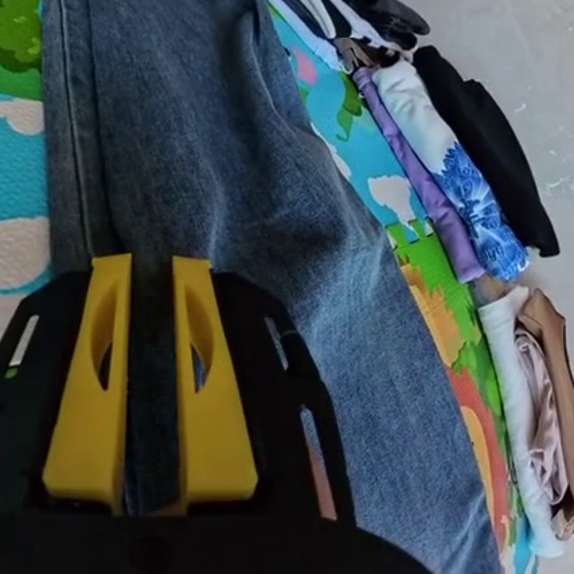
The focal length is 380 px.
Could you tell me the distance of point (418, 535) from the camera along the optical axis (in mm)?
324

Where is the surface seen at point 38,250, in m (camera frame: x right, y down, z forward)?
(-0.148, -0.021, 0.193)

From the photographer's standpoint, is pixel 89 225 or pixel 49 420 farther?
pixel 89 225

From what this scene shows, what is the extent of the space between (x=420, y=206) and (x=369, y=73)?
0.26 m

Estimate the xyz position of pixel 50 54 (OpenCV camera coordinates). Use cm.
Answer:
(-18.5, -20.2, 23.8)

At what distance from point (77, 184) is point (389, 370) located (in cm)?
30.9

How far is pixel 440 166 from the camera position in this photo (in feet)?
2.05

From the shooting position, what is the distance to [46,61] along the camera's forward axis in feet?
0.77

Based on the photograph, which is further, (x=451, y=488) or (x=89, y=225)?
(x=451, y=488)

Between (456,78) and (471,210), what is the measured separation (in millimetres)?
275

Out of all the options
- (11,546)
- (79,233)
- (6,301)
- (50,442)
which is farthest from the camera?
(79,233)

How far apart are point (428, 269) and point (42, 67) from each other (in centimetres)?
56.6

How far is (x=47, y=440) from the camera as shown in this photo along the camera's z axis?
5.8cm

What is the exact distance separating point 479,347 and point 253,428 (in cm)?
67.5

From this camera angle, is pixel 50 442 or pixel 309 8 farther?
pixel 309 8

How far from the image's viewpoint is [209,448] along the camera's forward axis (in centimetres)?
6.7

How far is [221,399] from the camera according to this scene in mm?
76

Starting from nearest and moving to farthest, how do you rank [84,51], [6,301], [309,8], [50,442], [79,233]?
[50,442], [6,301], [79,233], [84,51], [309,8]

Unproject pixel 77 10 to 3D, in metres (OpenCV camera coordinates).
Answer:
(-0.180, -0.274, 0.266)

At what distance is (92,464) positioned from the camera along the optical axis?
0.06 m

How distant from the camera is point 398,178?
2.151 feet

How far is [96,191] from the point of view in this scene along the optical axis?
218 millimetres

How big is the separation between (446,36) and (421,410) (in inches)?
38.33
